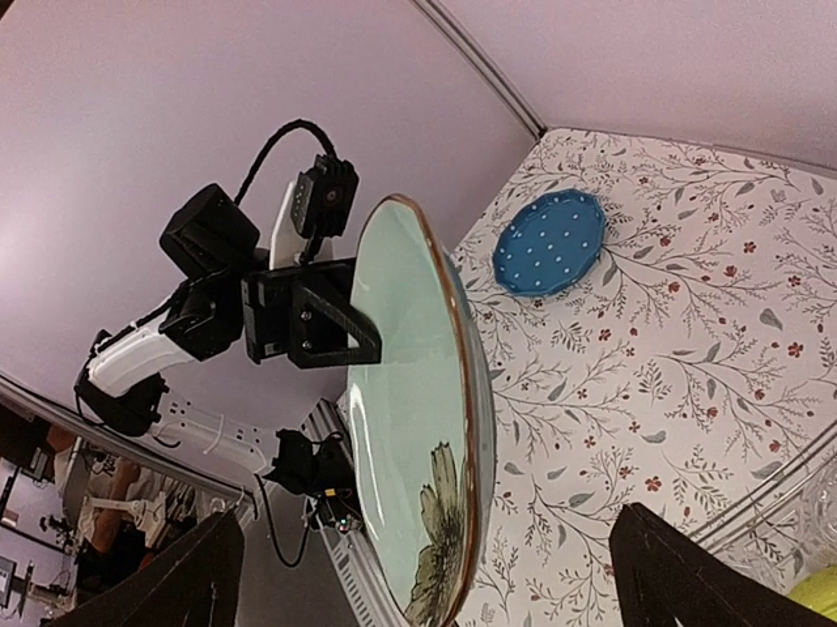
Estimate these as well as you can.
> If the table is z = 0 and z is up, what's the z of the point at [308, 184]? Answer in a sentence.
It's 39.3 cm up.
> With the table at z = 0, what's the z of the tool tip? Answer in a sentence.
I'd estimate 37.7 cm.
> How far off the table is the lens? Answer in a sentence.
It's 45.5 cm up.
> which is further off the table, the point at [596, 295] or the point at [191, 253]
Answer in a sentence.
The point at [191, 253] is higher.
